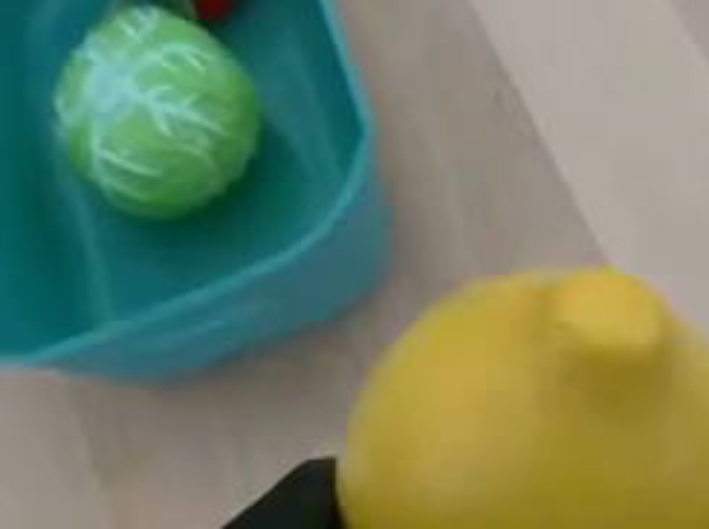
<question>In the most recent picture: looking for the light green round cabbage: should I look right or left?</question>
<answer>left</answer>
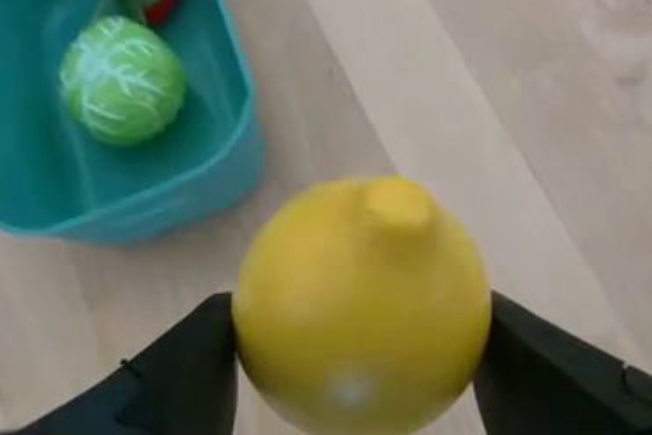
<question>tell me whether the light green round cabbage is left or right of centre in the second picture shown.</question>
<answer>left</answer>
